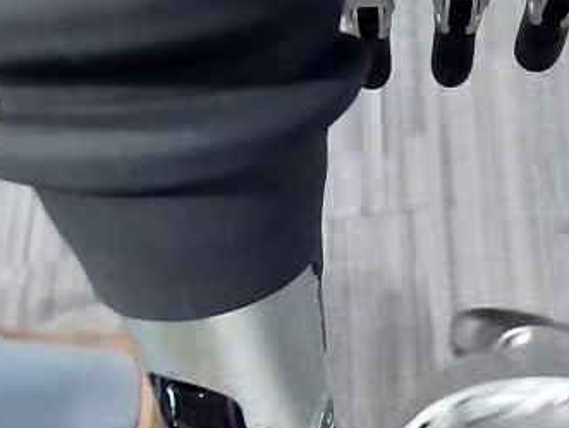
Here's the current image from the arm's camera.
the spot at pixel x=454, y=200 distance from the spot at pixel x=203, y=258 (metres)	0.609
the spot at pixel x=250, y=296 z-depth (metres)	0.073
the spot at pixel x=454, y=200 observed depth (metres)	0.635
